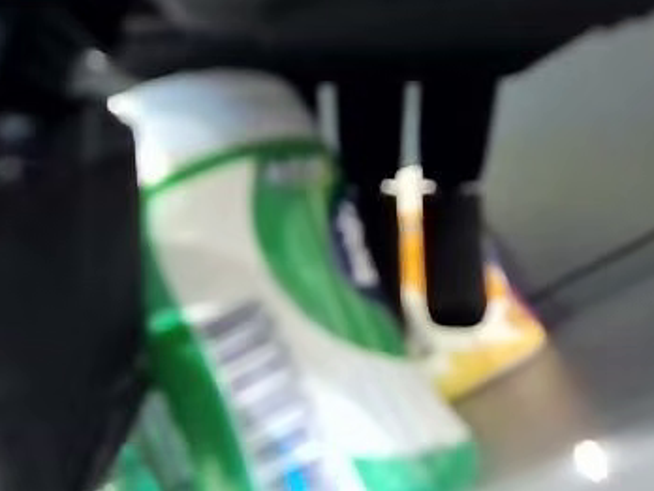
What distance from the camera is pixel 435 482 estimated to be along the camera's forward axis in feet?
0.253

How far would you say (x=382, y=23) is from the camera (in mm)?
67

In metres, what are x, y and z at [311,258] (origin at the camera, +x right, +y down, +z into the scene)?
(-0.002, 0.002, 0.087)

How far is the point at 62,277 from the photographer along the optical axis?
2.64 inches

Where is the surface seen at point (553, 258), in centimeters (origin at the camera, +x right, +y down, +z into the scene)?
(12.2, 0.7, 29.9)

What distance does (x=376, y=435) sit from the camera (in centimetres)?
8.0

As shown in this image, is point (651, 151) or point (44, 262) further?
point (651, 151)

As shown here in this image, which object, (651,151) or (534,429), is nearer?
(534,429)

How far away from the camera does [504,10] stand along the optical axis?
65 millimetres

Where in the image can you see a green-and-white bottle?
(262,343)

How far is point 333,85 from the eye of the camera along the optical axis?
0.097m

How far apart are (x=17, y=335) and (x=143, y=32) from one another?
0.040 metres

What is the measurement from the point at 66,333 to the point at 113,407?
17 mm

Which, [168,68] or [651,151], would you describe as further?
[651,151]

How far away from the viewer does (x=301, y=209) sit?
90 mm

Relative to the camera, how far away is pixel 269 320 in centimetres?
8.2

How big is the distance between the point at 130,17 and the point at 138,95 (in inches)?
0.80

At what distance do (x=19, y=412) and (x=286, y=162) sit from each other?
0.048 meters
